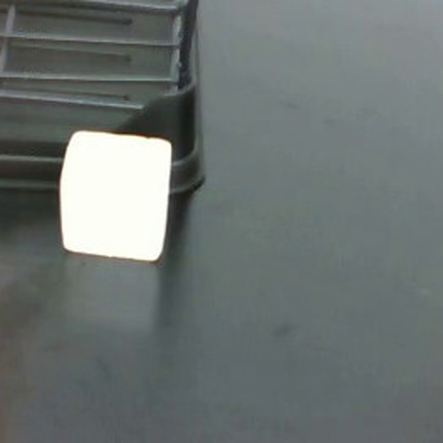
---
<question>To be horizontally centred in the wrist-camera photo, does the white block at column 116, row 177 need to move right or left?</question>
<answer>right</answer>
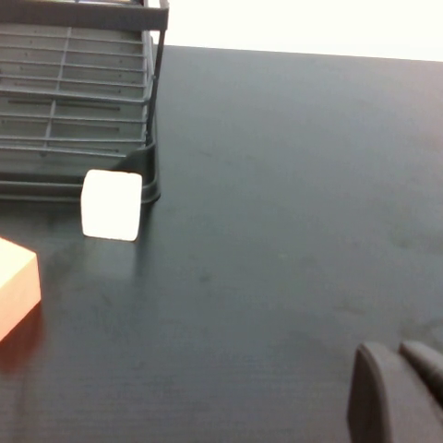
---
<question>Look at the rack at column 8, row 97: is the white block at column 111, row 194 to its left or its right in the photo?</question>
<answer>right</answer>
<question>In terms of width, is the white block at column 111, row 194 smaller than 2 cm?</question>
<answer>No.</answer>
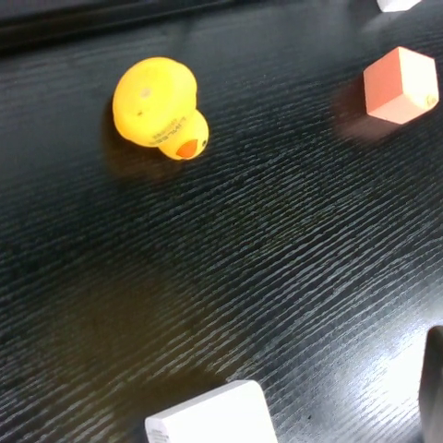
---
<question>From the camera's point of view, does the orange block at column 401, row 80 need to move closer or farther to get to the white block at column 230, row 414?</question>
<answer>closer</answer>
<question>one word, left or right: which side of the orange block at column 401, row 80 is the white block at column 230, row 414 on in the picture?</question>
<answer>left</answer>
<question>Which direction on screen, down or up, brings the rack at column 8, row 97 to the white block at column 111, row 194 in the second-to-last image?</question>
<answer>down</answer>
